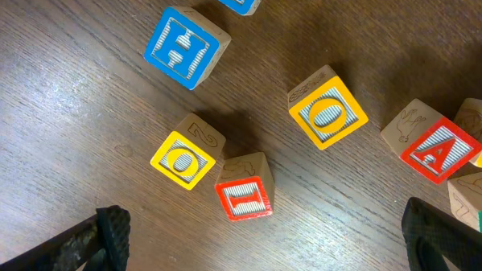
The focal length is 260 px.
If a scanner bar swept this photo starting at its right side, which would it pass over sooner, the red-faced cube at [245, 186] or the yellow-faced cube at [326, 111]?
The yellow-faced cube.
After turning this image a quarter turn clockwise, is the yellow-faced cube at [326, 111] below or above the red-faced cube at [245, 186]?
Below.
